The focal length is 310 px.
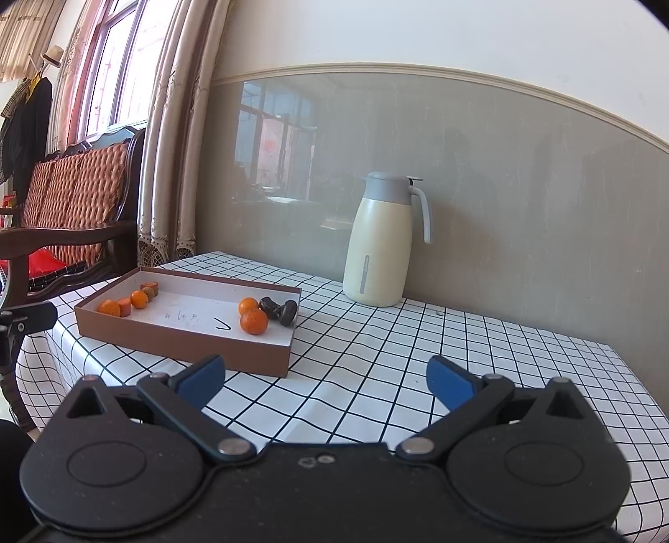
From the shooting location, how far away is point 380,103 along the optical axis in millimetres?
671

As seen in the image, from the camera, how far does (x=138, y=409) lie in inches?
2.88

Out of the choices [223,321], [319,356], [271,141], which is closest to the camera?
[319,356]

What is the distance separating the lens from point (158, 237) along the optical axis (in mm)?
841

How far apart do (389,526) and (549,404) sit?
5.8 cm

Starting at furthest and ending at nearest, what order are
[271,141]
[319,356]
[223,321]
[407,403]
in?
1. [271,141]
2. [223,321]
3. [319,356]
4. [407,403]

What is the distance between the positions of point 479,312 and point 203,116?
0.951 metres

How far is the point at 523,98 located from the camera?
53.4 cm

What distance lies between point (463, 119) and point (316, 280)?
538 millimetres

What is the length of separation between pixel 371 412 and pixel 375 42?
33.45 inches

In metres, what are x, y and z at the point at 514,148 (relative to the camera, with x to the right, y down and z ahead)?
(0.430, -0.316, 0.578)

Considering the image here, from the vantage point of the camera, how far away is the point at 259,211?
33.93 inches

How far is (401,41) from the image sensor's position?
61.3 centimetres

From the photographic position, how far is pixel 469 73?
568 millimetres

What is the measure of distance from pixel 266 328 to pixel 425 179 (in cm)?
49.2

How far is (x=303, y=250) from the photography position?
83.6cm

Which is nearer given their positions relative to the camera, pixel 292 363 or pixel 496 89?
pixel 292 363

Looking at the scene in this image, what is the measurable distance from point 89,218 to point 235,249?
0.649 m

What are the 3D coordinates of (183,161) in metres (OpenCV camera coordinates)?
(-0.438, -0.372, 0.817)

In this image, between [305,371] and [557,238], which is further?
[557,238]

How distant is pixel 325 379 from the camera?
390mm

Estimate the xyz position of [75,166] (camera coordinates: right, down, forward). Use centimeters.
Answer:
(-121.6, -56.5, 104.4)

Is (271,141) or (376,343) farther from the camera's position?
(271,141)
